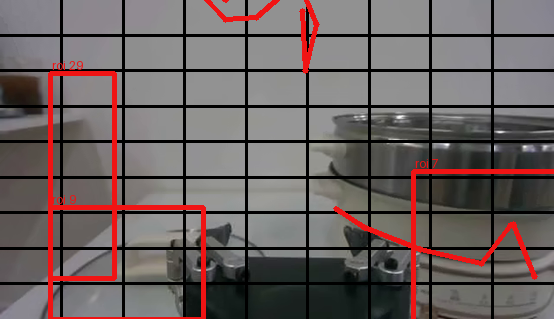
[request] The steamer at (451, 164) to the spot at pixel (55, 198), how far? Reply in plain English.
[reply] It's about 938 mm.
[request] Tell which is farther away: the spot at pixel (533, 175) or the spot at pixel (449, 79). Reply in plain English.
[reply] The spot at pixel (449, 79) is deeper.
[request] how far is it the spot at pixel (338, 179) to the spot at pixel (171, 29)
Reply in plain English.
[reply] roughly 553 mm
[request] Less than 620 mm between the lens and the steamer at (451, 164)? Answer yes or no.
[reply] Yes.
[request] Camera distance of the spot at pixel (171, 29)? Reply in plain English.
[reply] Around 667 mm.
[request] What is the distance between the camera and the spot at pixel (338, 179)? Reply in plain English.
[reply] The depth is 373 mm.
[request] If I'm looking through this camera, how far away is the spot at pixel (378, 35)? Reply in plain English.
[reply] Its depth is about 672 mm.
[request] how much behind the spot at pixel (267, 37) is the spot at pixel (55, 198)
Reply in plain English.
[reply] Close to 107 mm.
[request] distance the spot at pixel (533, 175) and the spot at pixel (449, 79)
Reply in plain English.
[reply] Just about 536 mm.
